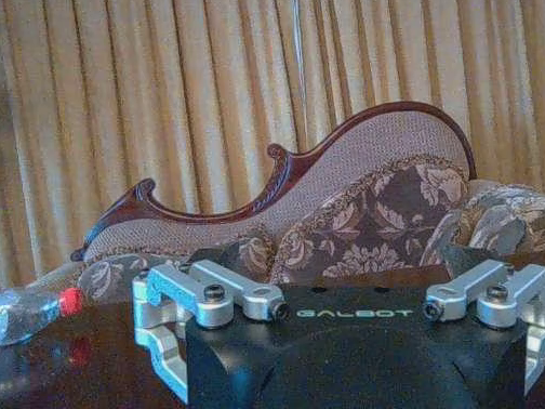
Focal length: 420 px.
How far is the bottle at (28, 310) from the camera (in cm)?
49.6
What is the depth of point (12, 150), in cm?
226.0
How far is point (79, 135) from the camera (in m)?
2.267
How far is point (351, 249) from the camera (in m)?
1.456
